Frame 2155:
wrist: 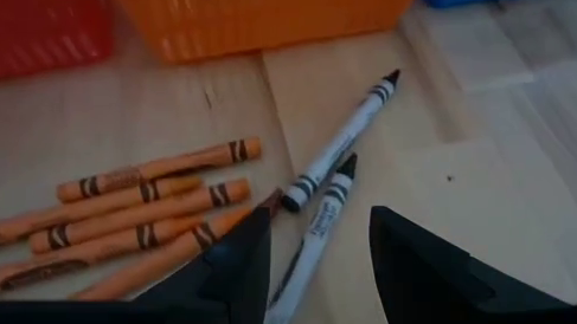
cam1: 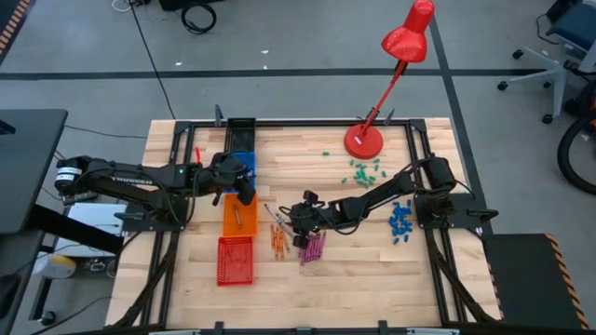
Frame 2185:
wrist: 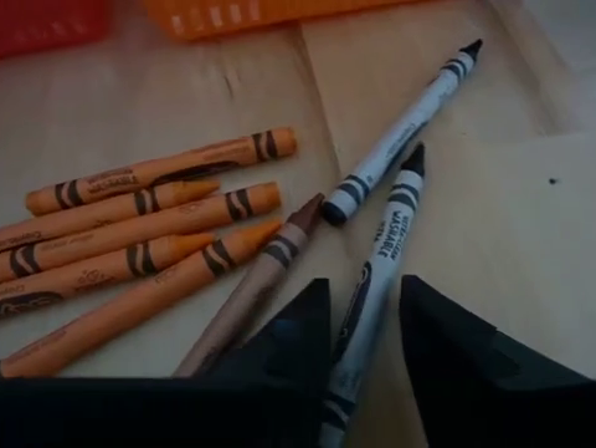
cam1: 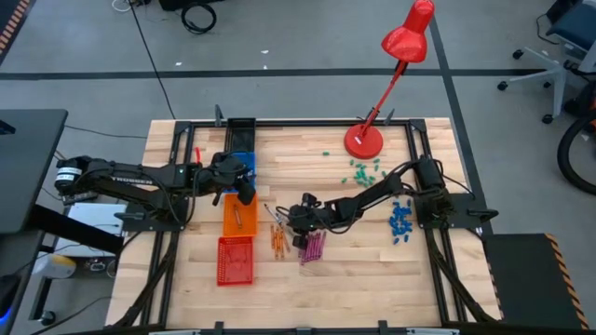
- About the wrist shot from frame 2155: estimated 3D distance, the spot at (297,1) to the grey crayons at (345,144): 7 cm
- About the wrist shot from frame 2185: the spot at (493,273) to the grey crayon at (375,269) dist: 3 cm
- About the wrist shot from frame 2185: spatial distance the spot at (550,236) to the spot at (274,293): 8 cm
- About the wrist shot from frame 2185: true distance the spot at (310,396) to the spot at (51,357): 7 cm
